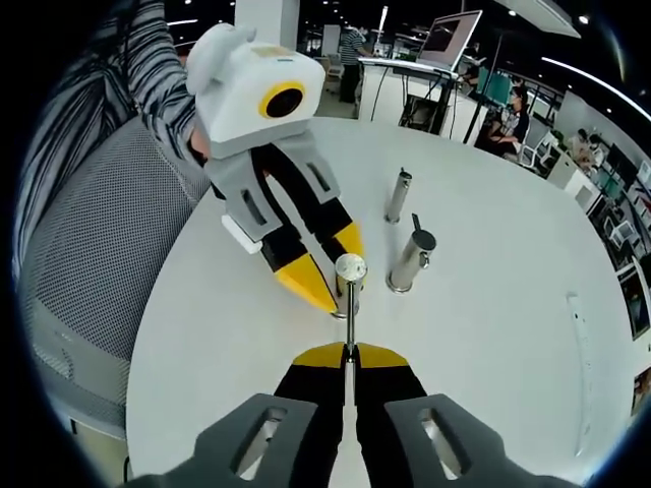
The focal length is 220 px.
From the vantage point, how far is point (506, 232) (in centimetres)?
25.6

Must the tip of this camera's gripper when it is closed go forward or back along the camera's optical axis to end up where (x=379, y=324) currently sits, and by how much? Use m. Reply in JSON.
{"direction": "forward", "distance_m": 0.044}

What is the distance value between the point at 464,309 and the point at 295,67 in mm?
234

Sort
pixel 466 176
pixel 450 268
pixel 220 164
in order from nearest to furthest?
pixel 220 164 < pixel 450 268 < pixel 466 176

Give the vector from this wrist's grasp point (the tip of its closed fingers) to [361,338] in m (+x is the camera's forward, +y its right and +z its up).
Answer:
(0.037, 0.015, -0.011)

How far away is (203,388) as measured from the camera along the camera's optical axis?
4.72 inches

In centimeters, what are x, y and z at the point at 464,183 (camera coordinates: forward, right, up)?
(32.0, 22.1, 11.4)

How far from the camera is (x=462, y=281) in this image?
20.1cm

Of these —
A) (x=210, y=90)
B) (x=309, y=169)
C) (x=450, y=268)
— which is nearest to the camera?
(x=210, y=90)

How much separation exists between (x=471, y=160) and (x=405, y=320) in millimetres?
422

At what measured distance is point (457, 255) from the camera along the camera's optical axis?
0.220 m

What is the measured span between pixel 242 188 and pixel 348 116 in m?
2.979

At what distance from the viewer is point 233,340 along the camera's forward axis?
15.0 centimetres

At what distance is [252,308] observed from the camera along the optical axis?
17.0 cm

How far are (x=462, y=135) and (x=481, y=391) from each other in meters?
2.120

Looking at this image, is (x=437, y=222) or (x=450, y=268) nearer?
(x=450, y=268)

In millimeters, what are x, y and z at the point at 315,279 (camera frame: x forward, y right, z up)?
(132, -14, -19)

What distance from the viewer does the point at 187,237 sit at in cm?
20.9

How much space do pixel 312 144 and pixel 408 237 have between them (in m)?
0.143

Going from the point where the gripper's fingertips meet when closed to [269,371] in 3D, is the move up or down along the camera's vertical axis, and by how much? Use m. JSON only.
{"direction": "down", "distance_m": 0.033}

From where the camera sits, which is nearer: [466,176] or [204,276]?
[204,276]

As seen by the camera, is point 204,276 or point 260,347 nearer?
point 260,347

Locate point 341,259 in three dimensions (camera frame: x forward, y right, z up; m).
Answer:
(0.129, 0.002, -0.007)

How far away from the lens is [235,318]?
0.162m

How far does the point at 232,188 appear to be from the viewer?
0.117 metres

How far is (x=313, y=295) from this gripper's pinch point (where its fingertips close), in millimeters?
38

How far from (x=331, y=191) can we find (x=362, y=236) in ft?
0.281
